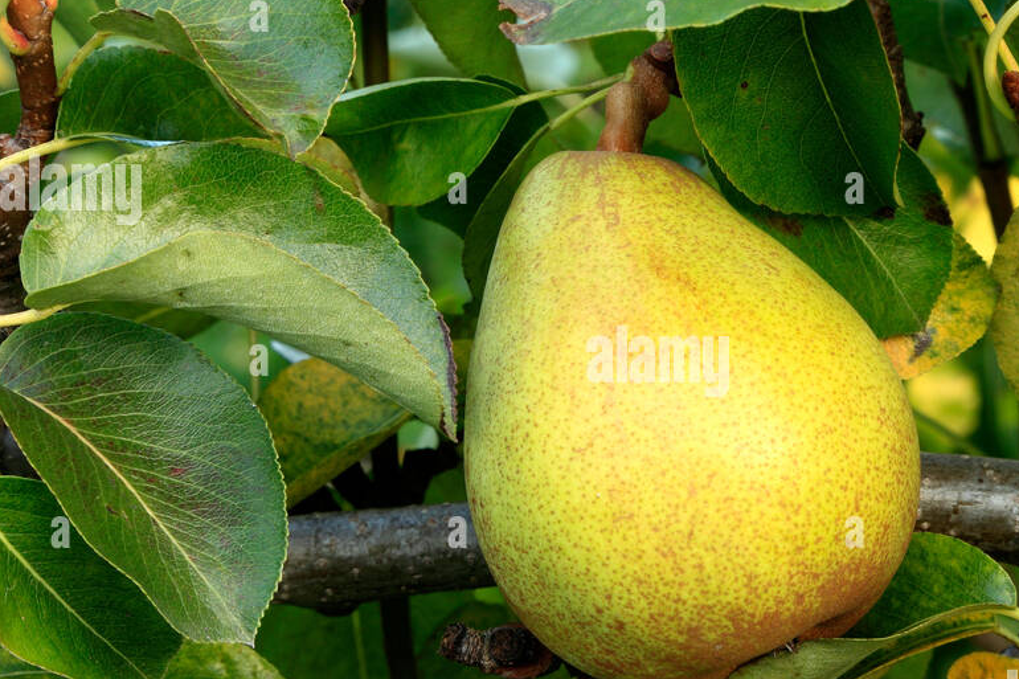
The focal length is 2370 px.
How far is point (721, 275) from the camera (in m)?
0.403
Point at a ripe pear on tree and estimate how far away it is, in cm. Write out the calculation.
Location: (675, 430)
Opposite edges: (567, 156), (762, 651)
Span in the image = sqrt((762 - 567)^2 + (651 - 156)^2) = 532 px
True span ≈ 8.9 cm
Distance from the camera = focal length * true span / span in the image = 2370 * 8.9 / 532 = 39.6 cm
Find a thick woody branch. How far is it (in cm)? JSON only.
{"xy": [950, 502], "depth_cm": 47.8}
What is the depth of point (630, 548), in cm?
38.4
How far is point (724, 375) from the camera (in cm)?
38.8
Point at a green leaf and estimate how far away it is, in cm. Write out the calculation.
Location: (252, 264)
Opposite edges: (49, 204), (445, 328)
Span in the image = sqrt((445 - 49)^2 + (328 - 204)^2) = 415 px
True span ≈ 6.7 cm
Distance from the camera = focal length * true span / span in the image = 2370 * 6.7 / 415 = 38.3 cm
